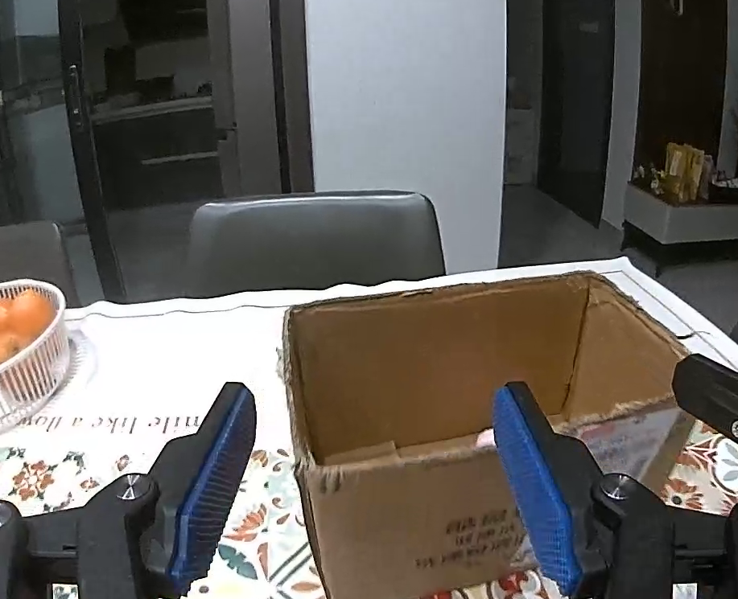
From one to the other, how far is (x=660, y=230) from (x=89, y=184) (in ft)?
7.936

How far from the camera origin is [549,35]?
295.3cm

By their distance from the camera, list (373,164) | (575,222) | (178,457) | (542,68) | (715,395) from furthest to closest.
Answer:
(542,68) > (575,222) > (373,164) > (715,395) > (178,457)

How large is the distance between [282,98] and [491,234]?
780mm

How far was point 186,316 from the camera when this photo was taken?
0.611 metres

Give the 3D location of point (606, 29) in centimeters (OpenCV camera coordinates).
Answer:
(135.6, -151.5, 227.2)

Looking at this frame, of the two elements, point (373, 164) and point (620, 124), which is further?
point (620, 124)

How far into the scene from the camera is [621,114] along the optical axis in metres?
2.318

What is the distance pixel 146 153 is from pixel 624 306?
3.358m

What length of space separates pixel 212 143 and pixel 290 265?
107.47 inches

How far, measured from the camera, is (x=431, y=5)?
3.938 feet

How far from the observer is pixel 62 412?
438 millimetres

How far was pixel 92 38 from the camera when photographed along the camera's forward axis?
278.5 cm

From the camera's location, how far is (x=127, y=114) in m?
2.902

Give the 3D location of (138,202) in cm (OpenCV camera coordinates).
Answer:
(-161.3, -65.9, 315.1)

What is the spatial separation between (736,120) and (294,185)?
8.100ft

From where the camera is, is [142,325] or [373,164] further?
[373,164]

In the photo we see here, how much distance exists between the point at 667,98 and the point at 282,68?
2.053 metres

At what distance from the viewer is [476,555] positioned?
255 millimetres

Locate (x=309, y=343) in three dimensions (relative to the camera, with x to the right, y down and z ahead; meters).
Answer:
(-0.040, 0.030, 0.332)

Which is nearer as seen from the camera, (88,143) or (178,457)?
(178,457)

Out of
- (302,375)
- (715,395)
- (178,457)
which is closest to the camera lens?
(178,457)

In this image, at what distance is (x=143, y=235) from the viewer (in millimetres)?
2776
